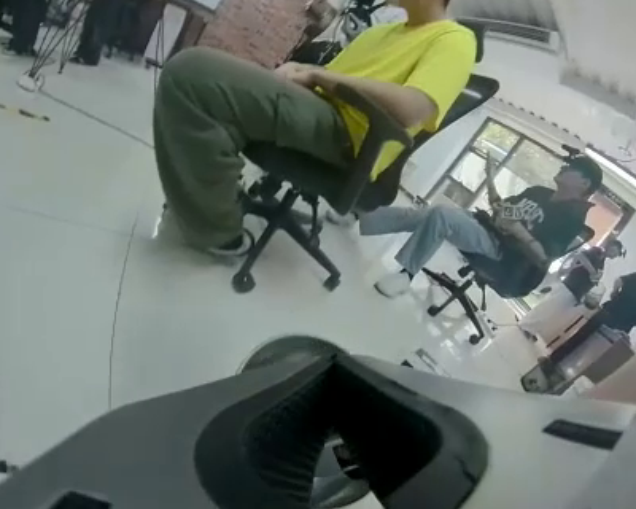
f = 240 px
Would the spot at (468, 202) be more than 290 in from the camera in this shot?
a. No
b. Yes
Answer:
a
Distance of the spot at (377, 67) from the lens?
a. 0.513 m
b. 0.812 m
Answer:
a
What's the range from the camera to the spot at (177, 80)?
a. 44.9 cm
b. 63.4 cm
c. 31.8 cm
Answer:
c
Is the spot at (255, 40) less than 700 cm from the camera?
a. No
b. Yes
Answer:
b
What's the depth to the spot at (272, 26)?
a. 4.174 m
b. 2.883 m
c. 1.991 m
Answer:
b
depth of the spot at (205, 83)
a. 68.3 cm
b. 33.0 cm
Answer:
b
